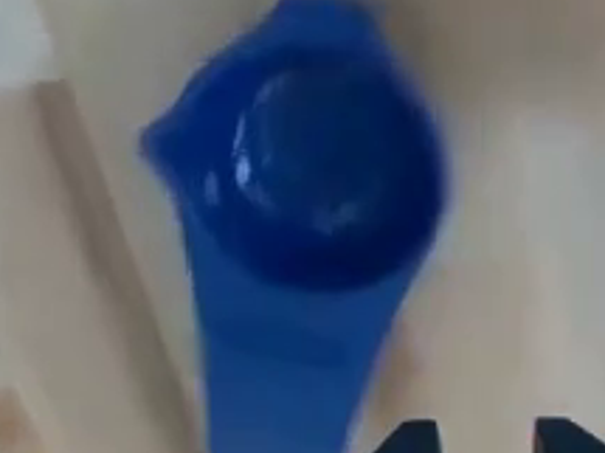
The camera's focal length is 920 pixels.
In the depth comparison of pixel (167, 412) and pixel (240, 184), the closer one is pixel (240, 184).
In the depth comparison of pixel (212, 378) and pixel (99, 426), the closer one is pixel (212, 378).
From the viewpoint of this photo, pixel (164, 63) is 196 millimetres away.
The distance between the lens and pixel (212, 420) is 208 millimetres.
In this image, the depth of pixel (192, 4) is roughly 190 millimetres.
The distance of pixel (99, 426) from pixel (164, 63) is about 95 millimetres.
distance from pixel (212, 420) to pixel (240, 184) is roughly 56 millimetres
